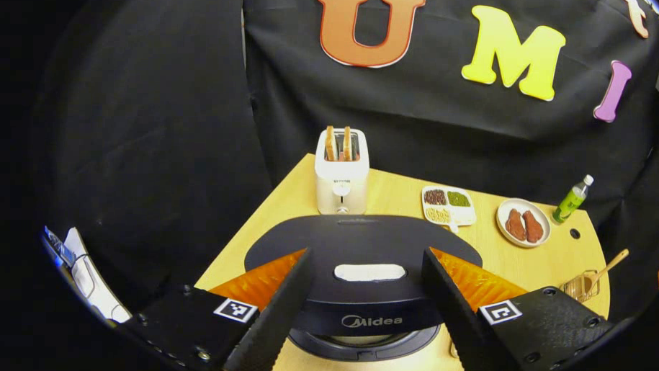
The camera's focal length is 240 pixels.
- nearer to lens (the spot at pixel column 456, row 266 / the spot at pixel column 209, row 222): the spot at pixel column 456, row 266
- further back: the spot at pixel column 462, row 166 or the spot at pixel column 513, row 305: the spot at pixel column 462, row 166
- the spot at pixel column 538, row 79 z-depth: 39.4 cm
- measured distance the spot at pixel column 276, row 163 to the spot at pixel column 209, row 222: 40.8 cm
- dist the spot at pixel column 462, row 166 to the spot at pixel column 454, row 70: 37.0 cm
